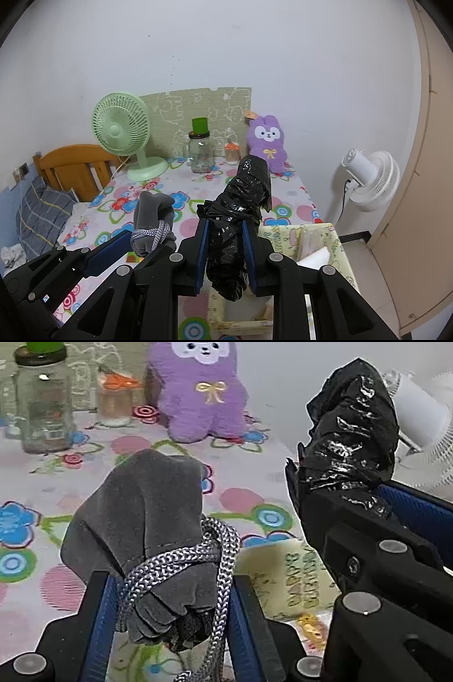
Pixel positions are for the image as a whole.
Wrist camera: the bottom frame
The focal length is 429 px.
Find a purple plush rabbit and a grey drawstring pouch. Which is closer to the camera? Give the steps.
Purple plush rabbit: at (201, 374), depth: about 60.0 cm
Grey drawstring pouch: at (145, 516), depth: about 12.1 cm
Depths: 12.1 < 60.0
Answer: grey drawstring pouch
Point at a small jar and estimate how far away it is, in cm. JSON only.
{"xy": [117, 398], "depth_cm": 62.9}
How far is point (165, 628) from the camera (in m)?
0.115
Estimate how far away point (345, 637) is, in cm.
6.2
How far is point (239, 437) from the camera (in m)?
0.635
